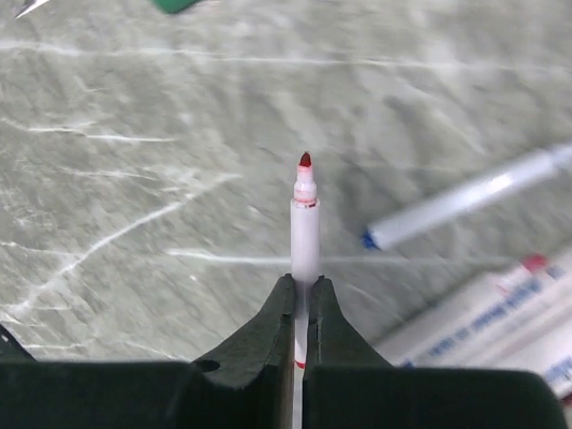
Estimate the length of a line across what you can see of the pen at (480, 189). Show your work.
Real span ~ 1.1 cm
Edge pixels: (475, 178), (486, 204)
Span in the image = sqrt((486 - 475)**2 + (204 - 178)**2) = 28 px
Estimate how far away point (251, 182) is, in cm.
16.1
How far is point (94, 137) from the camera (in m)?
0.157
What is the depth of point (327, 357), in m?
0.081
